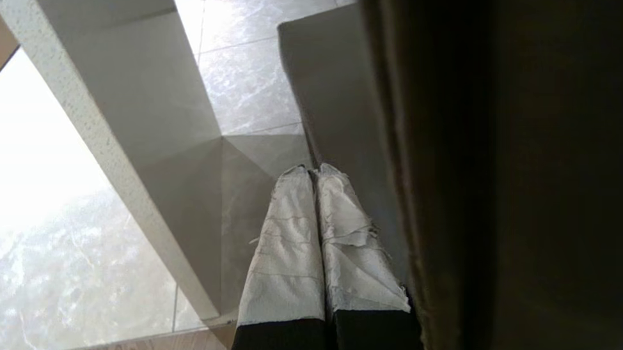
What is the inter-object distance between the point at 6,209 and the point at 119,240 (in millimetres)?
435

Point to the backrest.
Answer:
(504, 173)

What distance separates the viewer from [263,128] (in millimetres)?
1151

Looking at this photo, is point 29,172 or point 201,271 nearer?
point 201,271

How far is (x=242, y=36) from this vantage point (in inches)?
58.88

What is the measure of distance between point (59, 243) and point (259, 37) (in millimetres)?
932

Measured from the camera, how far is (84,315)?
84.4 centimetres

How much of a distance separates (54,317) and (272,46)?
3.391 feet

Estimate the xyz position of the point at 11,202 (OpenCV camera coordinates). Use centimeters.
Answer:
(-86.6, 8.0, 111.9)

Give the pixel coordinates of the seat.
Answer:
(324, 76)

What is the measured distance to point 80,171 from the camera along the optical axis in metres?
1.16

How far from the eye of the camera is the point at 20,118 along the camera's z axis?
1.40 metres

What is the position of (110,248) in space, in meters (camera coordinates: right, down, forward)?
(-0.483, 0.176, 0.952)

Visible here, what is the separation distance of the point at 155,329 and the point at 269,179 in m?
0.43

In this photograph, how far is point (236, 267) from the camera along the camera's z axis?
872mm

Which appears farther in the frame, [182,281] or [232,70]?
[232,70]

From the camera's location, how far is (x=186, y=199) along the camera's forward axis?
74.1cm

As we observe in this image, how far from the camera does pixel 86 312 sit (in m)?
0.85

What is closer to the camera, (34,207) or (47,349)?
(47,349)
